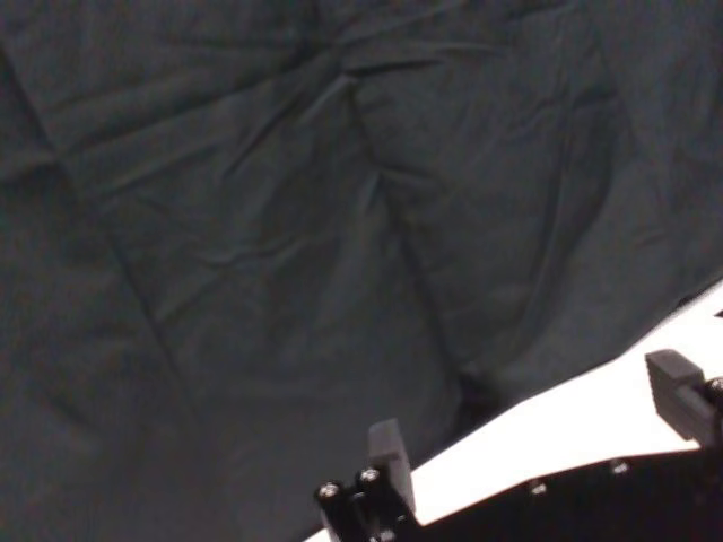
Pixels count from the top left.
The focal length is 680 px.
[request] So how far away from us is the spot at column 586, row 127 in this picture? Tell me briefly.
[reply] In this image, the depth of the spot at column 586, row 127 is roughly 46.4 cm.
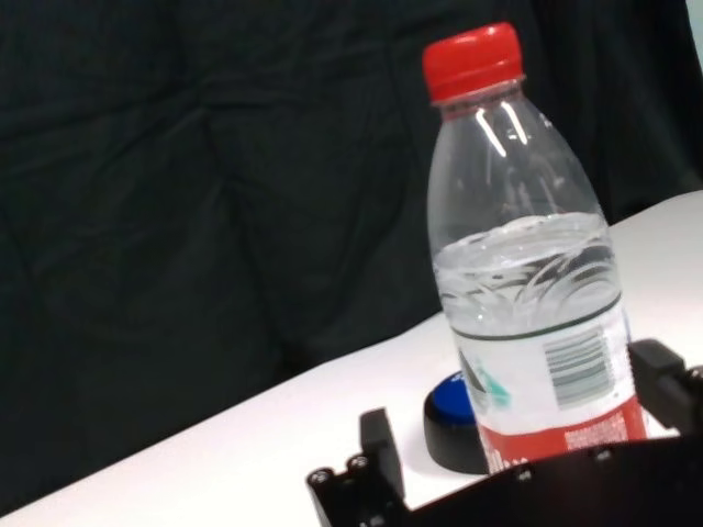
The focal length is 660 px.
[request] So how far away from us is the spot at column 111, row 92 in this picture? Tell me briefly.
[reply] In this image, the depth of the spot at column 111, row 92 is roughly 49.6 cm.
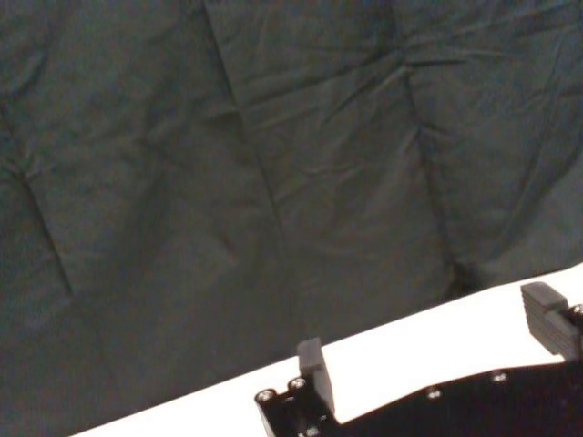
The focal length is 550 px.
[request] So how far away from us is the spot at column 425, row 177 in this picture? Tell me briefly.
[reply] In this image, the depth of the spot at column 425, row 177 is roughly 57.1 cm.
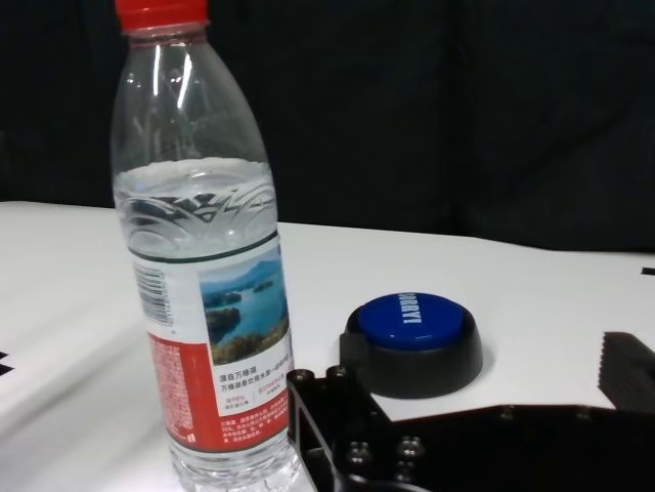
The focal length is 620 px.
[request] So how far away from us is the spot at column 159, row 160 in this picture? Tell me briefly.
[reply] In this image, the depth of the spot at column 159, row 160 is roughly 22.4 cm.
